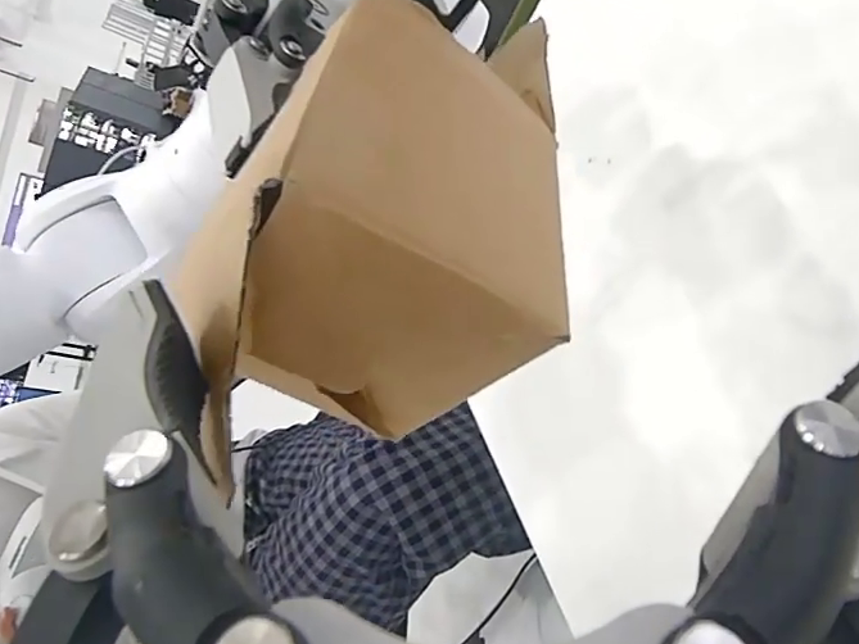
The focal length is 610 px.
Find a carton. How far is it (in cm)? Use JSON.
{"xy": [408, 221], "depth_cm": 13.9}
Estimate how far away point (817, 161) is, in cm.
34.8
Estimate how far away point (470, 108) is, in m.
0.177
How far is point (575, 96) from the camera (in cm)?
54.0
